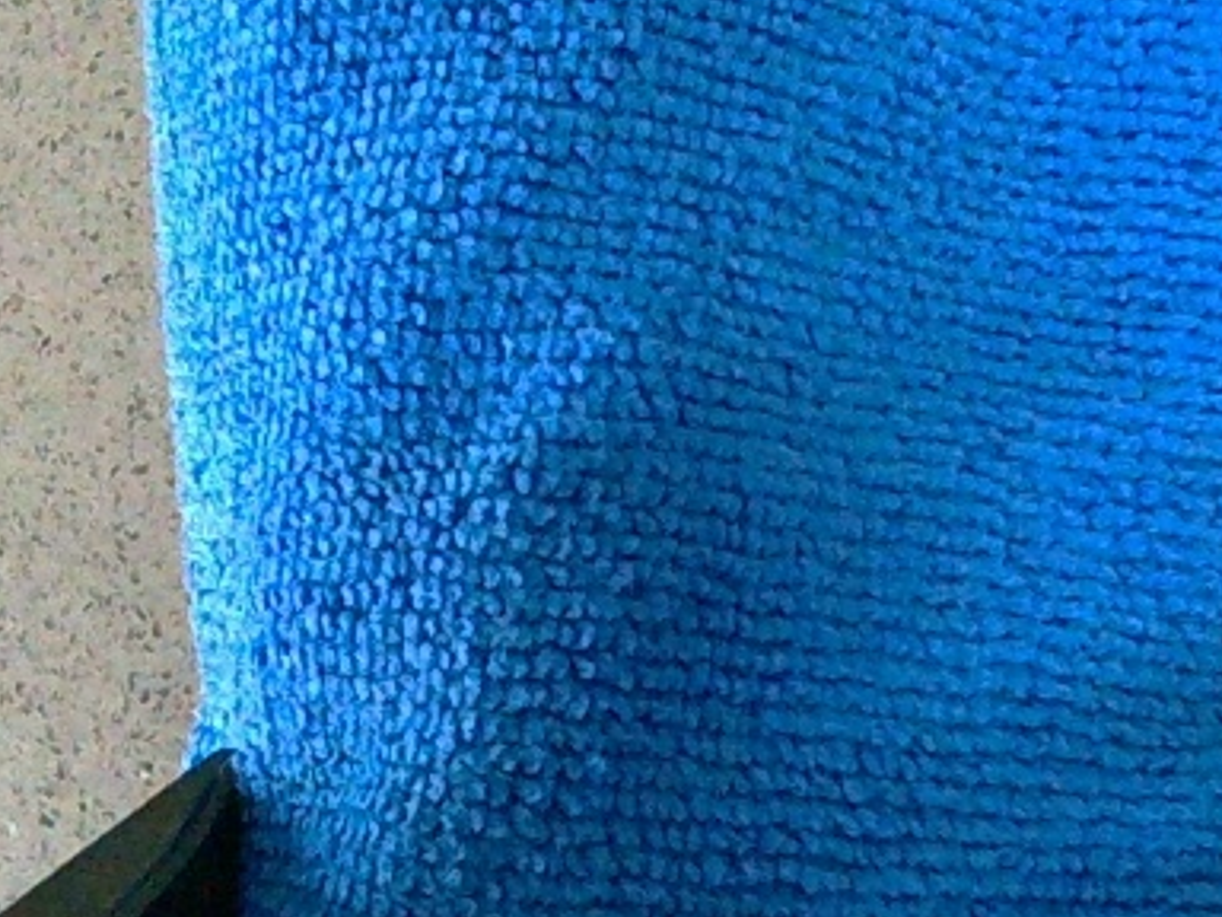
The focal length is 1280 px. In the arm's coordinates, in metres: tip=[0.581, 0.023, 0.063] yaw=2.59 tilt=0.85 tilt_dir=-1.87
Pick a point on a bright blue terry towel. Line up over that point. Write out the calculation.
Bright blue terry towel: at (739, 189)
Spot straight below the gripper: (768, 802)
Error right in the picture ~ 0.003 m
Error up in the picture ~ 0.038 m
Picture right, in the arm's axes = (cos(yaw), sin(yaw)) = (cos(2.59), sin(2.59)) = (-0.852, 0.524)
Picture up, in the arm's axes = (-sin(yaw), cos(yaw)) = (-0.524, -0.852)
Move = error right * picture right + error up * picture up = 0.003 * (-0.852, 0.524) + 0.038 * (-0.524, -0.852) = (-0.022, -0.031) m
Goal = tip + move = (0.581, 0.023) + (-0.022, -0.031) = (0.559, -0.008) m
Distance to move = sqrt((-0.022)**2 + (-0.031)**2) = 0.038 m
Lined up to begin with (within 0.02 m)? 0.038 >= 0.02, so no
